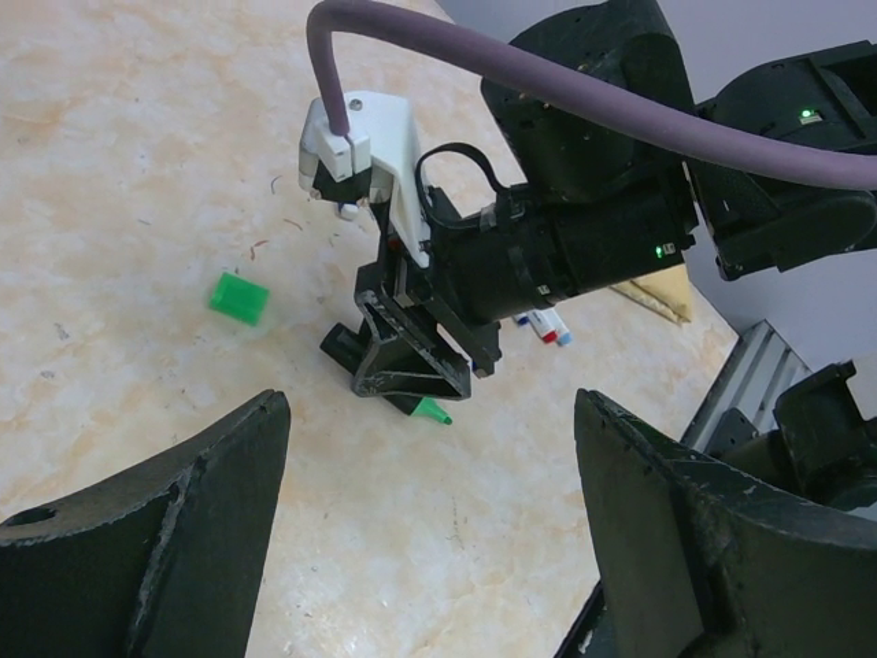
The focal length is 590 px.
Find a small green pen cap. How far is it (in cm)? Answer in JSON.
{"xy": [240, 298], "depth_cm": 35.9}
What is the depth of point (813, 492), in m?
0.420
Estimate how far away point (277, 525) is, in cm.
31.0
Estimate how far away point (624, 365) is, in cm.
54.3
